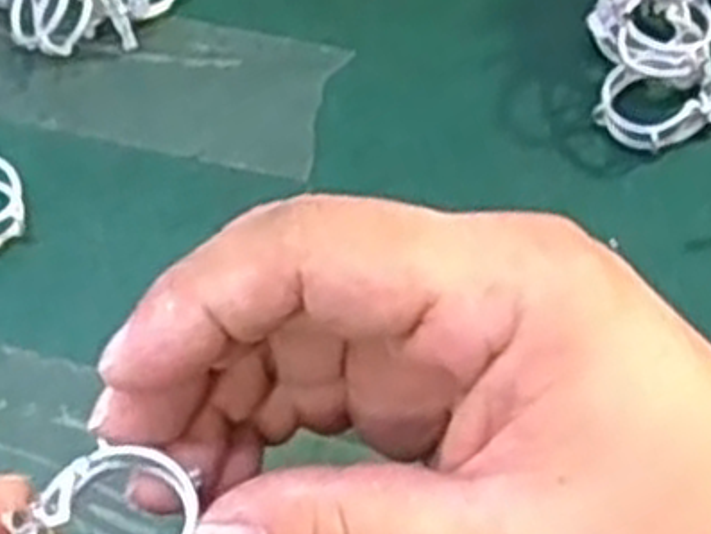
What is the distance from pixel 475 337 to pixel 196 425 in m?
0.058

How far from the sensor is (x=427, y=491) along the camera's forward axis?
8.16 inches

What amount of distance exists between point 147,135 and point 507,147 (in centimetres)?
9.4

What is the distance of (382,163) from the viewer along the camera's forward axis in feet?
1.099

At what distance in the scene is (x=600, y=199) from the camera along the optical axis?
329 mm

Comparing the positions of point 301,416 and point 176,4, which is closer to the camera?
point 301,416

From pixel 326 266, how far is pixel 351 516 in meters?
0.042

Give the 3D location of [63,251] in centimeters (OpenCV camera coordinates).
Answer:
(-7.4, -0.4, 32.3)

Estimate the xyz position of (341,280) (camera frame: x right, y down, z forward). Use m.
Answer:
(-0.002, 0.002, 0.196)

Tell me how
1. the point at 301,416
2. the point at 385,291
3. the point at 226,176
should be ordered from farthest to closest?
1. the point at 226,176
2. the point at 301,416
3. the point at 385,291

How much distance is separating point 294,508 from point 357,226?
4.8 cm

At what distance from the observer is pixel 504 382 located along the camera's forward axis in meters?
0.202

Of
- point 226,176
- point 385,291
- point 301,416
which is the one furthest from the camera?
point 226,176

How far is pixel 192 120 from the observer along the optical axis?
13.41 inches

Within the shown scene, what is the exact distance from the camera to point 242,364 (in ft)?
0.763

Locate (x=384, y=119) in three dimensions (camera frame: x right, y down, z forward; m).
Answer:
(0.008, -0.039, 0.342)

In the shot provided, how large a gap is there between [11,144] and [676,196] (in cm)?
17.2

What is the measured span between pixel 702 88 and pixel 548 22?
4.7cm

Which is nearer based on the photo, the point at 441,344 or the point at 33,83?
the point at 441,344

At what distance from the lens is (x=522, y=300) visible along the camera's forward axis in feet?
0.648

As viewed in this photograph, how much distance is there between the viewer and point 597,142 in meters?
0.337

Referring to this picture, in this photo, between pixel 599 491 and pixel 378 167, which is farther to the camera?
pixel 378 167

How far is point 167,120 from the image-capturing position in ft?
1.116
